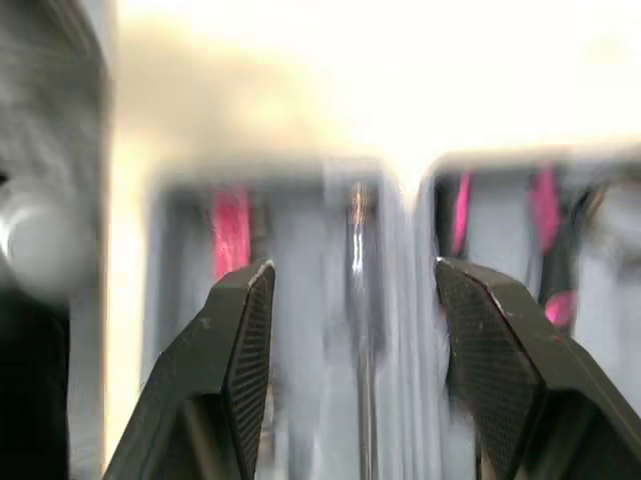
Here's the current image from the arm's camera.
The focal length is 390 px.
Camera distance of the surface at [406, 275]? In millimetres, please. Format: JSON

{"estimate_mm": 174}

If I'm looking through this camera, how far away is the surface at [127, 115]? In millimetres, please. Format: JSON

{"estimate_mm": 223}

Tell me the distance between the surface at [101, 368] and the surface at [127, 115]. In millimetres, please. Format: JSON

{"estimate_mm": 139}

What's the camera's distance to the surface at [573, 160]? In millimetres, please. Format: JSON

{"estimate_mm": 184}

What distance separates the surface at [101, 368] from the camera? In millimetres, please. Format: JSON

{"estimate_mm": 194}

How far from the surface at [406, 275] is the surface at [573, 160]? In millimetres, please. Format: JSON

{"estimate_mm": 98}

